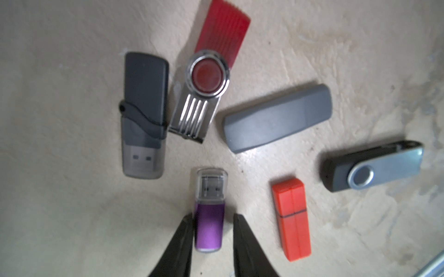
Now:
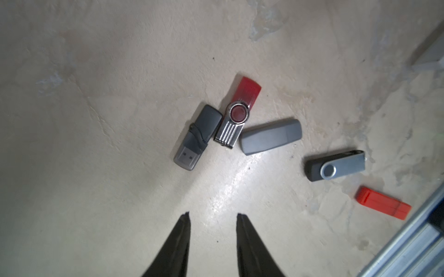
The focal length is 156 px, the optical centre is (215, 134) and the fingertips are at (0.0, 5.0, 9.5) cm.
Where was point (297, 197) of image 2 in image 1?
[317, 206]
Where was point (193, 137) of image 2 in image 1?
[134, 124]
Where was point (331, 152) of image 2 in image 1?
[374, 140]
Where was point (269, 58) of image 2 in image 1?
out of view
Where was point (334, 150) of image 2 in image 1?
[379, 134]
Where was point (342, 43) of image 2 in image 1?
out of view
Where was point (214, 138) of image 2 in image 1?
[169, 128]
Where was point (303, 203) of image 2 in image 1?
[326, 215]
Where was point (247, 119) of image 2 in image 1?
[226, 86]
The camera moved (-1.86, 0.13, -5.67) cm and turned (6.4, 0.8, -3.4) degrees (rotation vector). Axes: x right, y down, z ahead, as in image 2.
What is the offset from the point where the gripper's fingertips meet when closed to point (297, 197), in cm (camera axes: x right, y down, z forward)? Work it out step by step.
Match in image 1: (317, 206)
Lens distortion: small
With the camera's turn undone = (317, 206) rotated by (-6.4, -0.8, 3.4) degrees = (315, 234)
Parallax in y = 234 − 197 = 37 px
Pixels from centre = 234 − 134 = 100 px
Depth = (focal length × move down − pixels from centre × move ahead) / parallax = (156 × 0.13 − 100 × (-5.67)) / 37 = (20.28 − (-567)) / 37 = 587.28 / 37 = 15.9 cm
Right of the camera ≈ 8.3 cm
Down from the camera ≈ 6.0 cm
Offset = (right, down, depth) − fingertips = (8.3, 6.0, 15.9) − (0.0, 5.0, 9.5) = (8.3, 1.0, 6.4) cm
Would closing now pinch that exact spot? no
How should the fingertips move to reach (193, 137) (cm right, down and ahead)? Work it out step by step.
Match in image 1: (134, 124)
Lens distortion: small
With the camera's turn undone = (134, 124) rotated by (-6.4, -0.8, 3.4) degrees = (132, 137)
Parallax in x = 132 − 193 = -61 px
Pixels from centre = 132 − 215 = -83 px
Depth = (focal length × move right − pixels from centre × move ahead) / parallax = (156 × (-1.86) − (-83) × (-5.67)) / (-61) = (-290.16 − 470.61) / (-61) = -760.77 / (-61) = 12.5 cm
Right of the camera = (x − centre x) × depth / focal length = (193 − 215) × 12.5 / 156 = -1.8 cm
Down from the camera = (y − centre y) × depth / focal length = (137 − 134) × 12.5 / 156 = 0.2 cm
Offset = (right, down, depth) − fingertips = (-1.8, 0.2, 12.5) − (0.0, 5.0, 9.5) = (-1.8, -4.8, 3.0) cm
Would closing now pinch that exact spot? no
